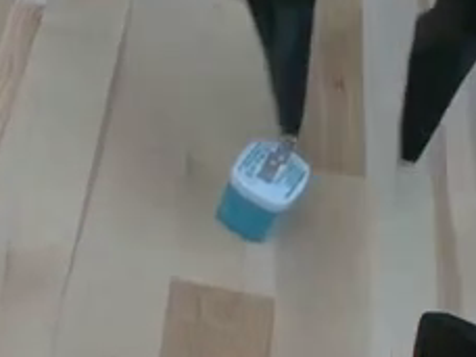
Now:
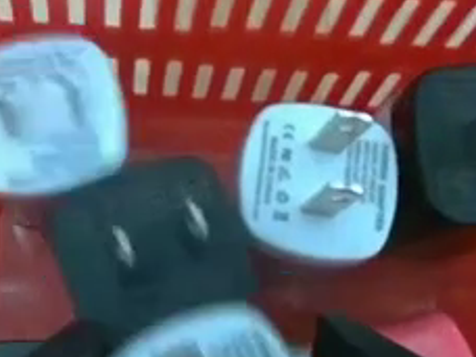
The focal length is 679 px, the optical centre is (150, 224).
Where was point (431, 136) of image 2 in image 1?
out of view
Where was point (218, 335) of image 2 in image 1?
out of view
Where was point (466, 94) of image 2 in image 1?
out of view
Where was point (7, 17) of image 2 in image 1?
out of view
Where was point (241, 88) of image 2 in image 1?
out of view
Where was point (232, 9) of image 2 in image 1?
out of view
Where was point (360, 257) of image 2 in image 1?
out of view
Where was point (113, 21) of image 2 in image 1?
out of view
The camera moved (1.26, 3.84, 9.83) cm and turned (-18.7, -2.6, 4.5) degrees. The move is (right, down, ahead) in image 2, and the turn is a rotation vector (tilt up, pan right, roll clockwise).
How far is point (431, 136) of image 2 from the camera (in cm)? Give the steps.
In image 1: out of view, so can't triangulate
Depth ~ 12.8 cm
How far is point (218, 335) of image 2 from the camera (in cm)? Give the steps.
In image 1: out of view, so can't triangulate
Depth ~ 9.6 cm
